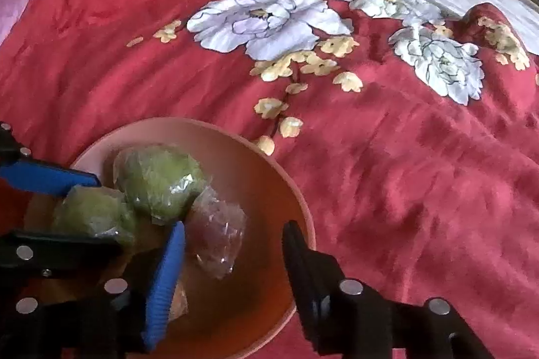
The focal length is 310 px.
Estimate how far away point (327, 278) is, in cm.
8.0
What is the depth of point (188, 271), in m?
0.145
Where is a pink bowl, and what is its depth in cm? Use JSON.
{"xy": [285, 184], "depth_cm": 15.1}
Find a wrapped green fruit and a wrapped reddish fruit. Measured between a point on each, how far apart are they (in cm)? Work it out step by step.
Wrapped green fruit: pixel (161, 184), depth: about 14.7 cm
Wrapped reddish fruit: pixel (215, 238), depth: about 13.7 cm
Offset across the image: about 3.6 cm
Depth offset = 14.7 - 13.7 = 1.0 cm
Distance = sqrt(offset across the image^2 + depth offset^2) = sqrt(3.6^2 + 1.0^2) = 3.7 cm
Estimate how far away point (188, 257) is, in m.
0.148
